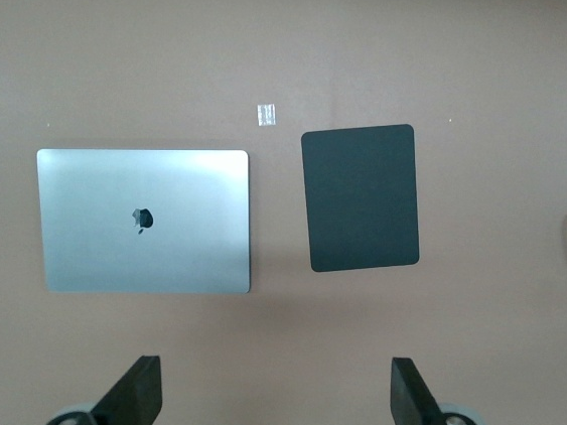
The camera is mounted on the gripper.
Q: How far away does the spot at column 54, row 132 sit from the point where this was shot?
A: I'd estimate 0.578 meters.
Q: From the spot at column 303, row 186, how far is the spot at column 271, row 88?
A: It comes to 0.148 meters.
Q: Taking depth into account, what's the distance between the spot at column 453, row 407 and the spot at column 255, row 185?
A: About 0.462 meters apart.
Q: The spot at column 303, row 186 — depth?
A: That's 0.573 meters.
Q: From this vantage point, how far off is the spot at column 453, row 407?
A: I'd say 0.591 meters.
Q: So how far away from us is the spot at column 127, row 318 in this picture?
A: It's roughly 0.605 meters from the lens.
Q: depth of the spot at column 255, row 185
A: Roughly 0.575 meters.
